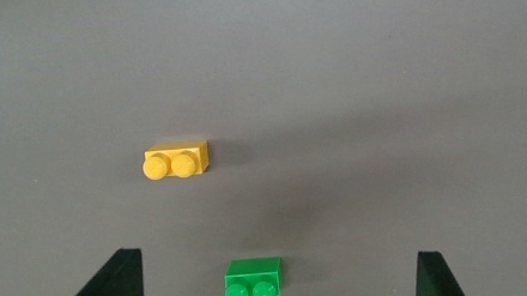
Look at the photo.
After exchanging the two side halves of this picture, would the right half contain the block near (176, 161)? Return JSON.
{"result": "yes"}
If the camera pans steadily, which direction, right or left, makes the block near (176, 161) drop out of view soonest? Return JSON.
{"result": "right"}
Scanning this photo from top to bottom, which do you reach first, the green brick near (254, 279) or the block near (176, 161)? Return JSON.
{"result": "the block"}
